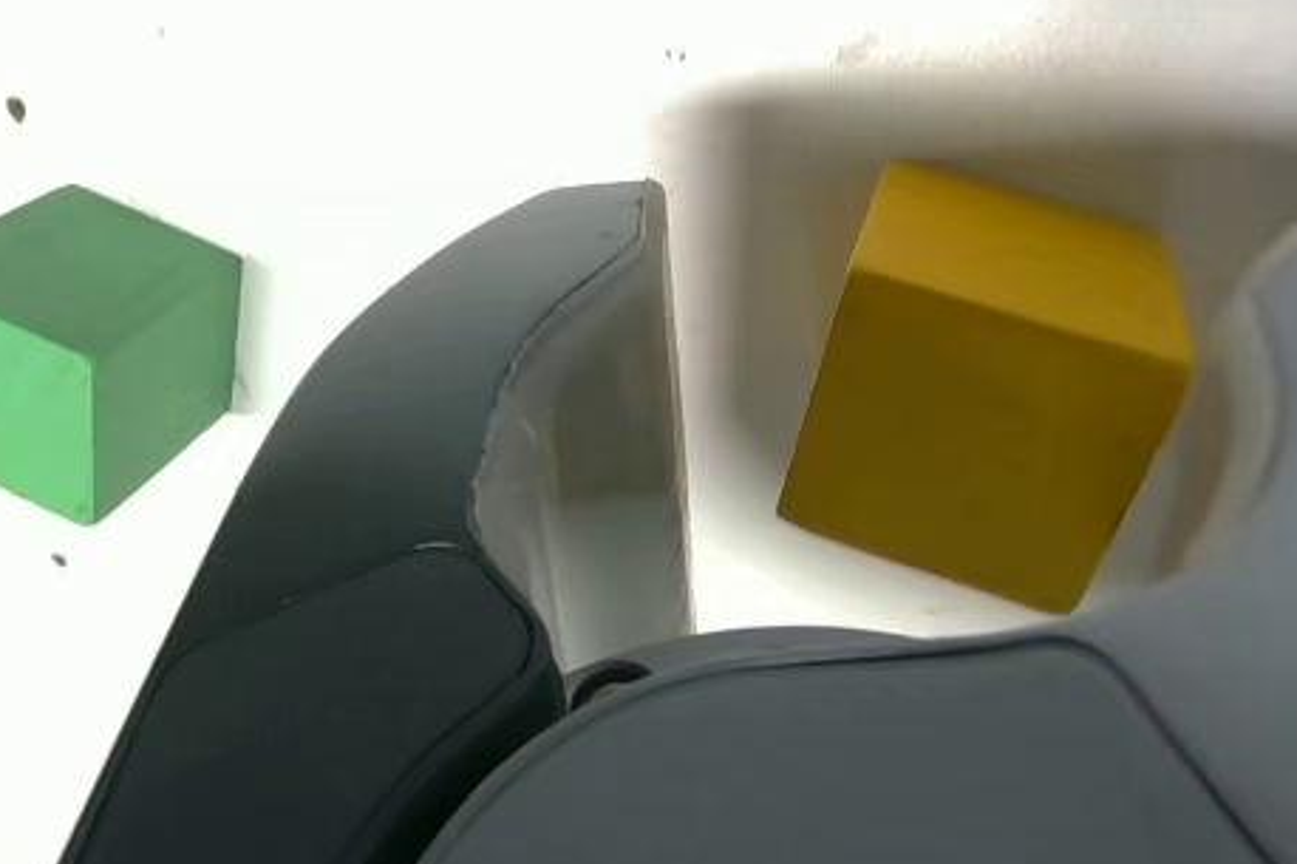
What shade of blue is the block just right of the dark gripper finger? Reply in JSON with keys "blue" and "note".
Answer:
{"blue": false, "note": "The block right of the finger is mustard yellow, not blue."}
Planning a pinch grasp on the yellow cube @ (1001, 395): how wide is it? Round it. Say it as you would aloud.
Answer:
four centimetres
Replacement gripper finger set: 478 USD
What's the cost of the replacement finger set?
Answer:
The replacement finger set costs 478 USD.
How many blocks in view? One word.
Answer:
Two
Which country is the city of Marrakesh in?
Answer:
Marrakesh is in Morocco.
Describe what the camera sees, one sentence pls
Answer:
A dark grey gripper is open around a mustard-yellow cube on a white surface, with a green cube off to the left.
